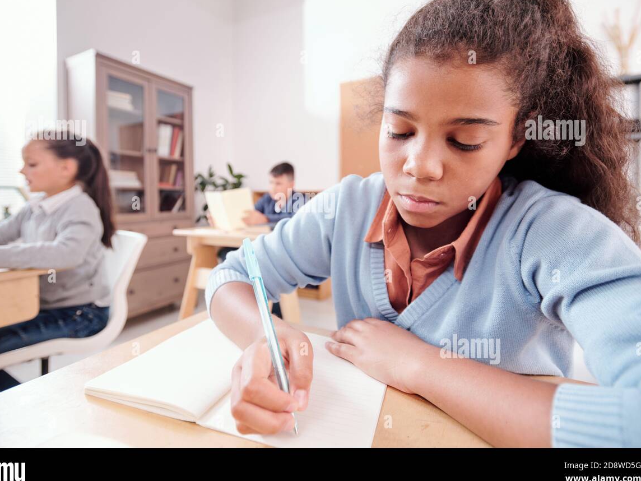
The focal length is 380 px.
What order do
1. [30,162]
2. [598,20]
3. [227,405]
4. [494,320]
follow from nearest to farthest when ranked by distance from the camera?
[227,405]
[494,320]
[30,162]
[598,20]

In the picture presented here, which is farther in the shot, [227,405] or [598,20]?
[598,20]

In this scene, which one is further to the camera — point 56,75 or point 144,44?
point 144,44

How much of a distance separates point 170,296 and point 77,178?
159 centimetres

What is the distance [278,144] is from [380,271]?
12.0 feet

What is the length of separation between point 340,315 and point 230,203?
5.56 ft

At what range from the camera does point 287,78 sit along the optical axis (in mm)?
4093

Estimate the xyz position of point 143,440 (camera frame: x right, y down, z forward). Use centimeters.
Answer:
(-18, 20, 39)

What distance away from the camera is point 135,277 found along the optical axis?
2.72 metres

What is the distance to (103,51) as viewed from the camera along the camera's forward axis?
8.99ft

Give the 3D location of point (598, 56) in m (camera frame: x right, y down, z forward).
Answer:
(0.49, -0.33, 0.69)

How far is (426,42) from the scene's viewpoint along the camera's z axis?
0.57 metres

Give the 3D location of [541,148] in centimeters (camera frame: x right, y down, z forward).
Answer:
(38, -16, 67)

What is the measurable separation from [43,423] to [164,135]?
3037mm

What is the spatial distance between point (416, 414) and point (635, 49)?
3.62m

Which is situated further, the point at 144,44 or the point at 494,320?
the point at 144,44

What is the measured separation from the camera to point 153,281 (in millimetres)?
2879

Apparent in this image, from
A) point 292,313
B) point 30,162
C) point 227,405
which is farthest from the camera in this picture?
point 292,313

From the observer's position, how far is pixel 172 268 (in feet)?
10.0

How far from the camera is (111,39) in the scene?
2805 mm

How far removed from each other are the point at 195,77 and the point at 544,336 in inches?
155

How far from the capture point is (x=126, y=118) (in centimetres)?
272

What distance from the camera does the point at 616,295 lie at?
460 millimetres
